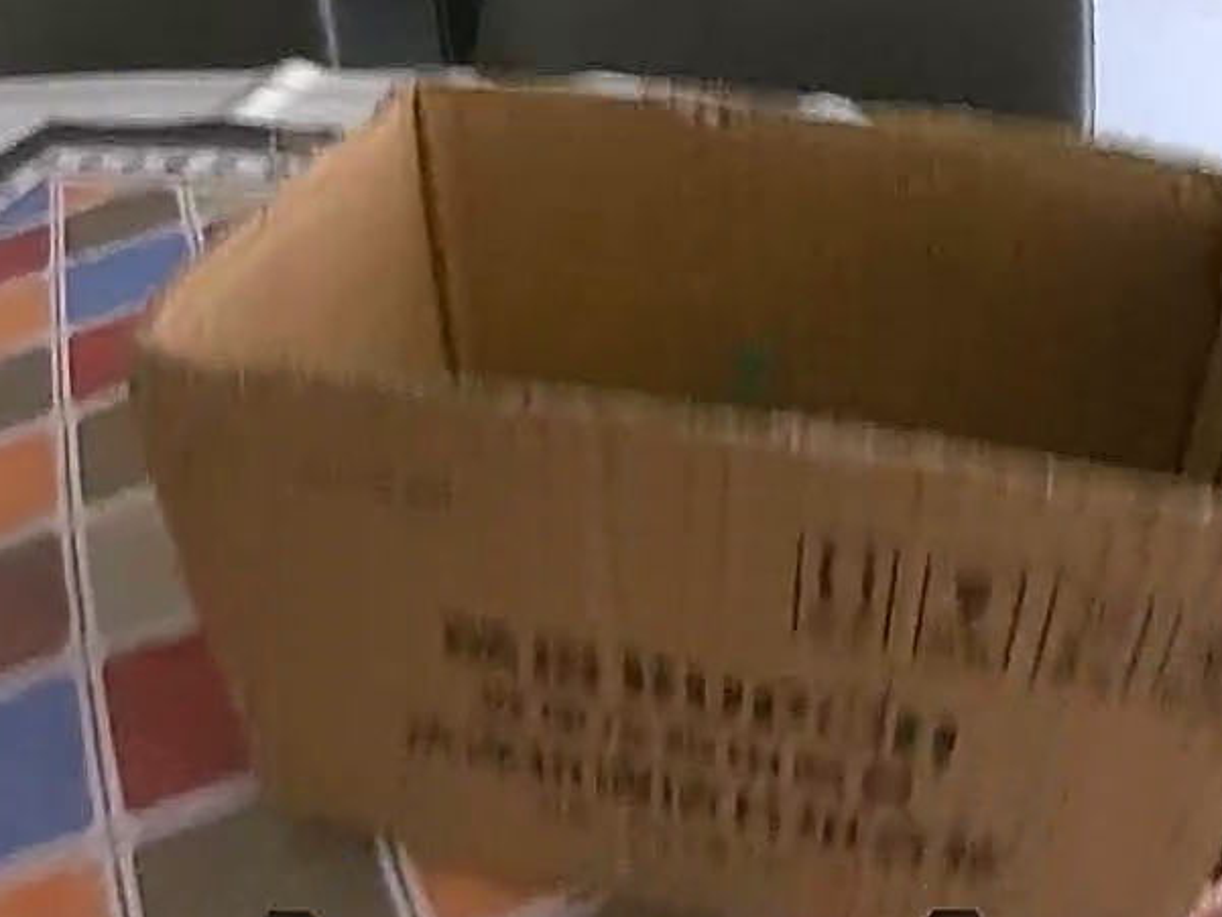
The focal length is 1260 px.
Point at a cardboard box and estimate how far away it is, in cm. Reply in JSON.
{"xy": [765, 523], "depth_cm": 20.5}
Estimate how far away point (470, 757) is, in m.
0.279
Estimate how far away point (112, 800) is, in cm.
34.4
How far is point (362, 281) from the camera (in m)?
0.326
